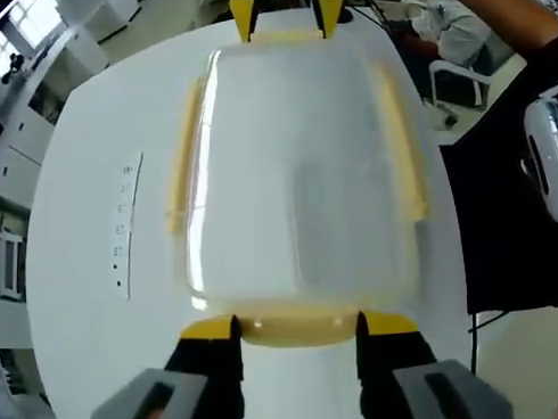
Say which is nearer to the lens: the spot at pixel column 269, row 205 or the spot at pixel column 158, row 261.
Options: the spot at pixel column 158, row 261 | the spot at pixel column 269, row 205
the spot at pixel column 269, row 205
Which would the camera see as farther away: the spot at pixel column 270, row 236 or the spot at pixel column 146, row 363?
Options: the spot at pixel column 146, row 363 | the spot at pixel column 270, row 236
the spot at pixel column 146, row 363
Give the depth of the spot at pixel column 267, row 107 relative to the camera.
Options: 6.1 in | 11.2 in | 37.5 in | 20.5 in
6.1 in
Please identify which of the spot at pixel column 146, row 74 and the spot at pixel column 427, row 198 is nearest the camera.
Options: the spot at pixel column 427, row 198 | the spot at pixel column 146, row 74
the spot at pixel column 427, row 198
